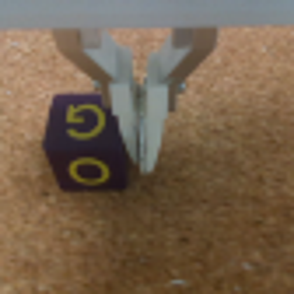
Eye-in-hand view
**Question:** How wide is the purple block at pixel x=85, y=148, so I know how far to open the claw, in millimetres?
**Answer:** approximately 33 mm

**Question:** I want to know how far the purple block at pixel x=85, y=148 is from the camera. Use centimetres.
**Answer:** approximately 15.6 cm

